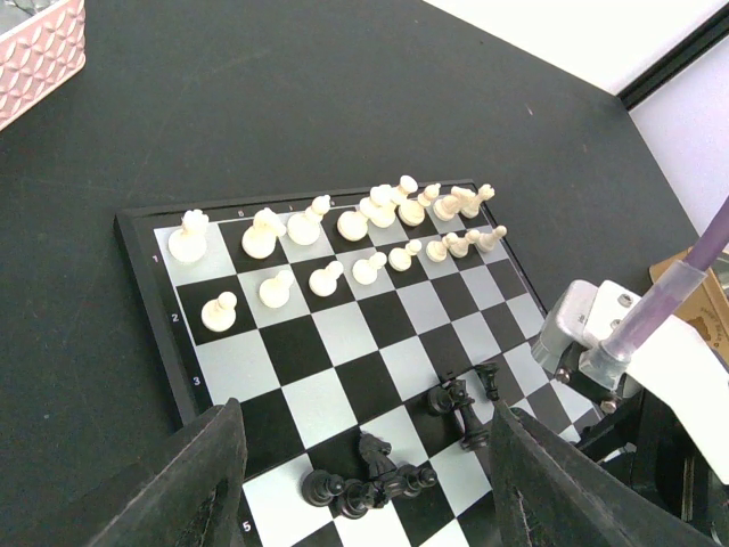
Is the glossy checked board at (320, 370) still farther away than 60 mm along the line the tool tip is pointing? Answer yes or no. -> yes
Is the black pawn at (322, 487) still farther away than 40 mm along the line the tool tip is pointing? Answer yes or no. -> yes
how much do we translate the arm in the plane normal to the approach direction to target the black pawn at (322, 487) -> 21 mm to the left; 99 mm down
What side-to-side motion aligns the claw with the glossy checked board at (320, 370)? -> 26 mm to the left
